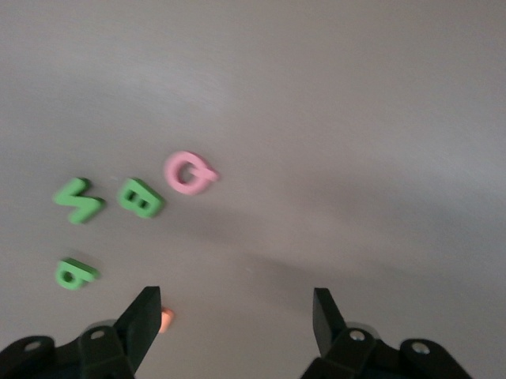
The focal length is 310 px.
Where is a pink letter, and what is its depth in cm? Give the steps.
Location: (189, 171)
Opposite edges: (170, 156), (204, 190)
Span in the image = sqrt((204 - 170)**2 + (190 - 156)**2) = 48 px
True span ~ 3.7 cm
Depth = focal length * true span / span in the image = 310 * 3.7 / 48 = 23.9 cm
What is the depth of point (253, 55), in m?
0.227
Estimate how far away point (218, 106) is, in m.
0.236
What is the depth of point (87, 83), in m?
0.243
